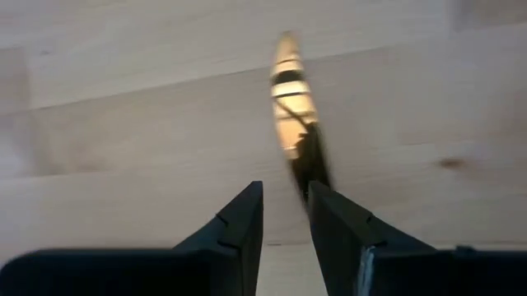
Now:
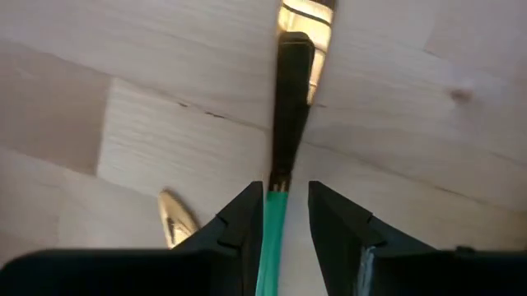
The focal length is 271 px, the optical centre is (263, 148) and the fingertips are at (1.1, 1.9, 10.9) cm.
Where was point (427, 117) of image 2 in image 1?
[434, 189]
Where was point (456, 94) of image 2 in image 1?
[445, 162]
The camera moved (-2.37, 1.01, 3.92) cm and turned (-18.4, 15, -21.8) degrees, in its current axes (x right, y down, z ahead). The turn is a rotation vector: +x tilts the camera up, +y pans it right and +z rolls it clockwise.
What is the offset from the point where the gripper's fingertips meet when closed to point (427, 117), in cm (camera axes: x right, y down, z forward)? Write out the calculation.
Same point in image 1: (434, 189)
Lens distortion: small
With the camera's turn undone = (434, 189) rotated by (18.4, -15, 21.8) degrees = (338, 144)
Parallax in x = 338 - 427 = -89 px
Pixels from centre = 338 - 263 = 75 px
Depth = (focal length * move right - pixels from centre * move ahead) / parallax = (271 * (-2.37) - 75 * 3.92) / (-89) = (-642.27 - 294) / (-89) = -936.27 / (-89) = 10.5 cm
Right of the camera = (x - centre x) * depth / focal length = (427 - 263) * 10.5 / 271 = 6.4 cm
Down from the camera = (y - centre y) * depth / focal length = (117 - 148) * 10.5 / 271 = -1.2 cm
From the fingertips = (right, down, depth) - fingertips = (6.4, -1.2, 10.5) - (1.1, 1.9, 10.9) = (5.3, -3.1, -0.4) cm
Would closing now pinch that exact spot? no
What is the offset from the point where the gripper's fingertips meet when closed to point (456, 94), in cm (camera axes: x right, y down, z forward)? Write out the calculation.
Same point in image 1: (445, 162)
Lens distortion: small
With the camera's turn undone = (445, 162) rotated by (18.4, -15, 21.8) degrees = (357, 126)
Parallax in x = 357 - 456 = -99 px
Pixels from centre = 357 - 263 = 94 px
Depth = (focal length * move right - pixels from centre * move ahead) / parallax = (271 * (-2.37) - 94 * 3.92) / (-99) = (-642.27 - 368.48) / (-99) = -1010.75 / (-99) = 10.2 cm
Right of the camera: about 7.4 cm
Down from the camera: about -2.1 cm
From the fingertips = (right, down, depth) - fingertips = (7.4, -2.1, 10.2) - (1.1, 1.9, 10.9) = (6.3, -4.0, -0.7) cm
Would closing now pinch that exact spot? no
